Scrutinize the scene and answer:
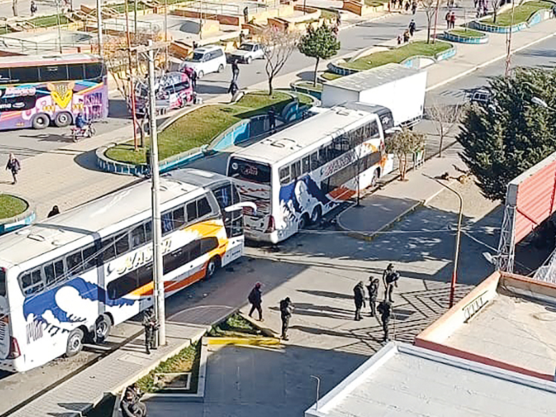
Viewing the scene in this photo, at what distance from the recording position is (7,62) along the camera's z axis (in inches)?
1357

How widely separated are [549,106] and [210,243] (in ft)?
32.0

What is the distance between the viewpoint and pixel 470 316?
1763cm

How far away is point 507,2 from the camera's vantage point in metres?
71.1

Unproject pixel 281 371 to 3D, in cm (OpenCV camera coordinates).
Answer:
(9, 355, 2003)

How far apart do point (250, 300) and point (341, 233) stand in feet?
20.5

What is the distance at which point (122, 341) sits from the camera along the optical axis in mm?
21135

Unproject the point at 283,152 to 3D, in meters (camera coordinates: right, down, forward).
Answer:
(0.15, -1.59, 25.83)

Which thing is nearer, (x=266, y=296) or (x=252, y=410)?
(x=252, y=410)

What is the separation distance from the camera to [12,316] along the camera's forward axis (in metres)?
18.3

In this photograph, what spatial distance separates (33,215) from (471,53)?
110 ft

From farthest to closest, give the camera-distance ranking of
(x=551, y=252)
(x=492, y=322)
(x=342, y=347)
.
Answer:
(x=551, y=252)
(x=342, y=347)
(x=492, y=322)

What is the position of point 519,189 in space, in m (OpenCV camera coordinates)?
(4.99, -0.40, 18.90)

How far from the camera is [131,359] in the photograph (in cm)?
2015

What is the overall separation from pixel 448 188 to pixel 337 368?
10874 mm

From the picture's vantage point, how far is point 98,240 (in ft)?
66.0

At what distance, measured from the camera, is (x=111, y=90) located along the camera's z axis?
4243 centimetres

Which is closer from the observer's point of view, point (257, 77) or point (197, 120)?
point (197, 120)

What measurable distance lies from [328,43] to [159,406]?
87.9 feet

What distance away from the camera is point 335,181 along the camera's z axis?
92.3ft

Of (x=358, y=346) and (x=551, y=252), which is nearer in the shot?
(x=358, y=346)

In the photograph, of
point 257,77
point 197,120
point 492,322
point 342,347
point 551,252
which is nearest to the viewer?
point 492,322

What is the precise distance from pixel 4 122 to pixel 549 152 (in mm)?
21163
